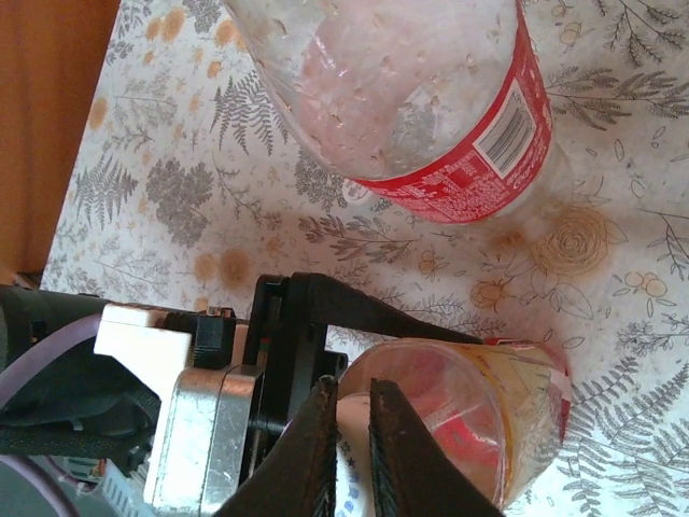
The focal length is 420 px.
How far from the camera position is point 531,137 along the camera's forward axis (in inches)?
5.25

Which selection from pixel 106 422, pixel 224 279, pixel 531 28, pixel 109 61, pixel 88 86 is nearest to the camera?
pixel 106 422

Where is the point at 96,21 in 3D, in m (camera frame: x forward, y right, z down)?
(0.617, -0.372, -0.359)

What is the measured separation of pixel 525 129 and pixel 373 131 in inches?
2.22

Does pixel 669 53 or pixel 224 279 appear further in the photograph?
pixel 224 279

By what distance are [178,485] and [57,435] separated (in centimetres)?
9.9

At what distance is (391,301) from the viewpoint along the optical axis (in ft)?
0.98

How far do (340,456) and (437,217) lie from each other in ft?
0.32

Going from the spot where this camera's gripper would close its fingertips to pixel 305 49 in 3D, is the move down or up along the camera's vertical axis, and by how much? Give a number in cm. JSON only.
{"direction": "up", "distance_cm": 7.7}

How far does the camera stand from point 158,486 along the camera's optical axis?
0.12m

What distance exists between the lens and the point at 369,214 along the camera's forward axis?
1.042 feet

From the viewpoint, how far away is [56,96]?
1.996ft

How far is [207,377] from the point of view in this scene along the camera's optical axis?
12.7 centimetres

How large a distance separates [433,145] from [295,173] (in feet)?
0.89

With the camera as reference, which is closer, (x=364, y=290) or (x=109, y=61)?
(x=364, y=290)

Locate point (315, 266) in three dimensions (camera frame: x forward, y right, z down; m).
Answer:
(0.339, -0.024, 0.003)

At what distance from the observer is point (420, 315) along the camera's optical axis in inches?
11.25

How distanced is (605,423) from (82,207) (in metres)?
0.63

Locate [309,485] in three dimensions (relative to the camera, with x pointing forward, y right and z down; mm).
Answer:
(56, -5, 30)

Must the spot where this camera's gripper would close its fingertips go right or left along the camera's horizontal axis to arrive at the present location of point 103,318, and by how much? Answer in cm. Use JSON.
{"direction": "left", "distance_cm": 8.2}

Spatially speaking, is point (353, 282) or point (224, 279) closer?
point (353, 282)

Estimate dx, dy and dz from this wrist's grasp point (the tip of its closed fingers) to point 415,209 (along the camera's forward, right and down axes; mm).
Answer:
(56, 23, -51)

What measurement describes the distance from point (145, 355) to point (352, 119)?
99 mm

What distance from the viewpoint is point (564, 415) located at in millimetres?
222

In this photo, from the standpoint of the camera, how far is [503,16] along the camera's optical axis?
0.10 m

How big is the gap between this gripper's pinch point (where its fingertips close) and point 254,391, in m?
0.04

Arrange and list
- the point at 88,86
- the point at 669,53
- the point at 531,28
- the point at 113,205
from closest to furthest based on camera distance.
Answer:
the point at 669,53, the point at 531,28, the point at 113,205, the point at 88,86
